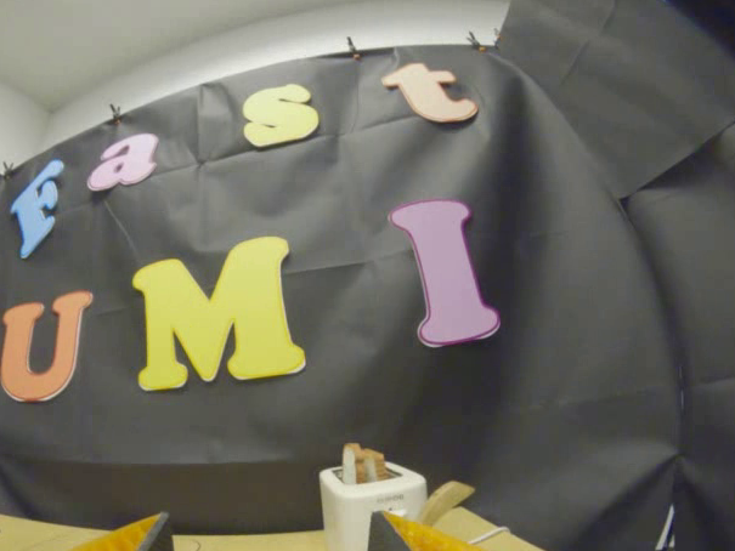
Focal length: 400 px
hey which is further back, the spot at pixel 371,244 or the white toaster near 371,501
spot at pixel 371,244

Distance of the spot at pixel 484,300 from the lens (meters)? Just the number.
0.76

Please tell me the depth of the spot at pixel 429,111 as seen from the camera. (Unit: meters) Just the number.
0.94

Looking at this photo, what's the depth of the spot at pixel 377,353 (meters)? Just the number.
0.72

I'd like the distance from the camera to the spot at pixel 0,121. (Unit: meters) Just the number.
1.34

Order the spot at pixel 380,483 and the spot at pixel 485,240 by distance to the camera: which is closest?
spot at pixel 380,483

